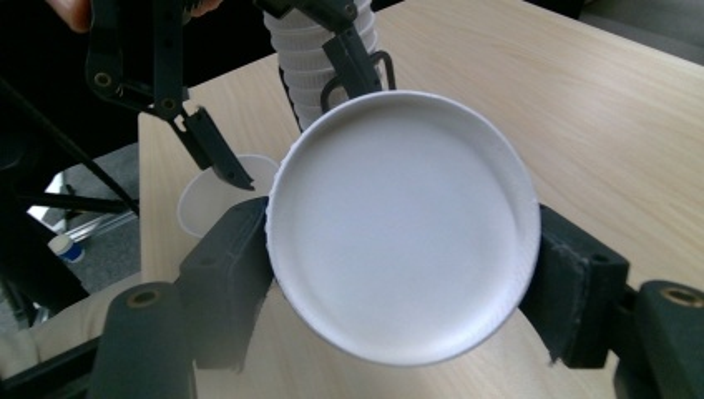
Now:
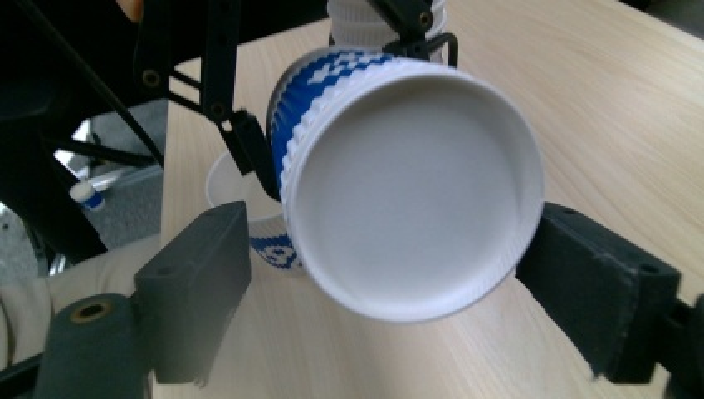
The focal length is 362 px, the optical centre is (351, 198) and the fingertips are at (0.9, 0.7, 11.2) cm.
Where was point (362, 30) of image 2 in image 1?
[308, 58]
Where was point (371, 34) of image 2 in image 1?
[316, 59]
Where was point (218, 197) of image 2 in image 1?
[193, 222]
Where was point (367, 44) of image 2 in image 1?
[315, 68]
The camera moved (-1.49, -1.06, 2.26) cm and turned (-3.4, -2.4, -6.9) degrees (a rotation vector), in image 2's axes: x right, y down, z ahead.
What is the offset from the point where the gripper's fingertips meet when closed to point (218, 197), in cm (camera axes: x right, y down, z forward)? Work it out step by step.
Match in image 1: (193, 222)
Lens distortion: small
Without the rotation = (193, 222) rotated by (3.4, 2.4, 6.9) degrees = (210, 182)
Parallax in y = 182 - 197 = -15 px
Pixels from centre = 182 - 198 = -16 px
Depth = (focal length * move down - pixels from centre * move ahead) / parallax = (362 * (-1.06) - (-16) * 2.26) / (-15) = (-383.72 - (-36.16)) / (-15) = -347.56 / (-15) = 23.2 cm
Right of the camera = (x - centre x) * depth / focal length = (218 - 351) * 23.2 / 362 = -8.5 cm
Down from the camera = (y - centre y) * depth / focal length = (197 - 198) * 23.2 / 362 = -0.1 cm
From the fingertips = (right, down, depth) - fingertips = (-8.5, -0.1, 23.2) - (0.9, 0.7, 11.2) = (-9.4, -0.8, 12.0) cm
If I closed now, would that point be between the fingertips? no
